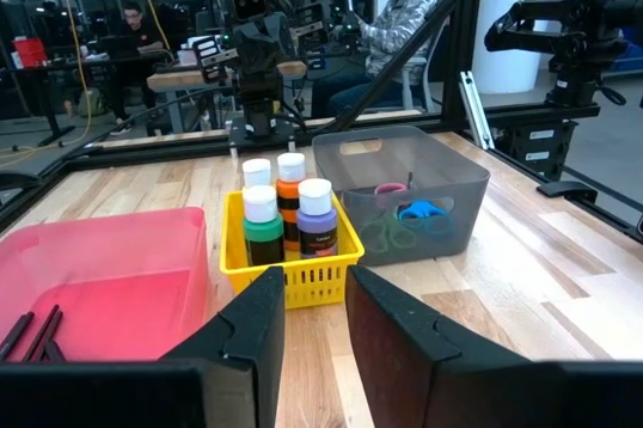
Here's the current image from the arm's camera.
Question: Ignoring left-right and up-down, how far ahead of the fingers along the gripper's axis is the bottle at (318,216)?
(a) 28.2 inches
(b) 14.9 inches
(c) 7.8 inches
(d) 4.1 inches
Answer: c

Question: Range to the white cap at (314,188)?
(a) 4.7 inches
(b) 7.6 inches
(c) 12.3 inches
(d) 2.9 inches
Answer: c

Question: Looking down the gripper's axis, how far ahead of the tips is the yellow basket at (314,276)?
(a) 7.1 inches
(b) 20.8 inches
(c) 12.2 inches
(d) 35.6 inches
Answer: a

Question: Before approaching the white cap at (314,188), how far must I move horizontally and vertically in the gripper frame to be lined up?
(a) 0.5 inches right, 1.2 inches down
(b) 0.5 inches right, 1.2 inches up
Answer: a

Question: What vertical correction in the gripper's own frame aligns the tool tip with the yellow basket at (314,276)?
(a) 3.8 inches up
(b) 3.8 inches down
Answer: b

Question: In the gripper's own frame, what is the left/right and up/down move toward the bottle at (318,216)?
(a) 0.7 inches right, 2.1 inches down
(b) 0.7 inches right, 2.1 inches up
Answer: a

